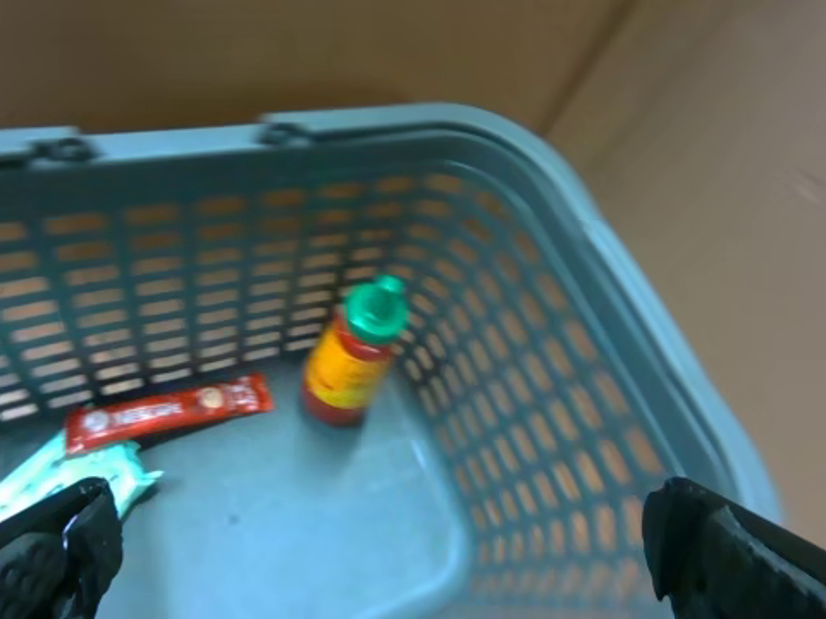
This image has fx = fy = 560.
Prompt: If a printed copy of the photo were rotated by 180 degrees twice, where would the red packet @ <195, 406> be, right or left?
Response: left

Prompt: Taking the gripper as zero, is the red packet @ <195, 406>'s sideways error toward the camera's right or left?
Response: left

